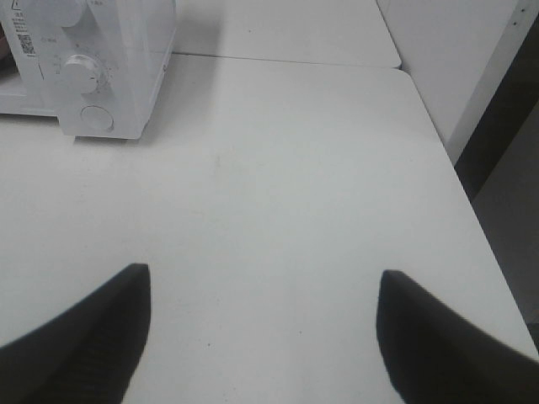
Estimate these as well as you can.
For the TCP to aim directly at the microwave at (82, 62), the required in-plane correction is 184 millimetres left and 36 millimetres up.
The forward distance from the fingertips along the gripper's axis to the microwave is 352 millimetres.
